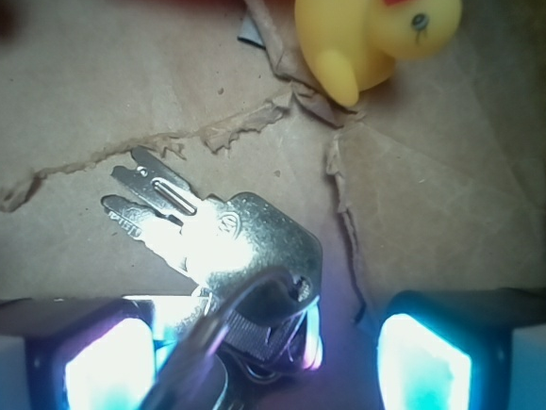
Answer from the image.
- Point 2,102 further away than point 462,77? Reply YES or NO.
- NO
- I want to know how far point 452,270 is from the camera. Measure in metres.
- 0.082 m
- From where this photo was taken, how far away is point 82,21, in metres?
- 0.070 m
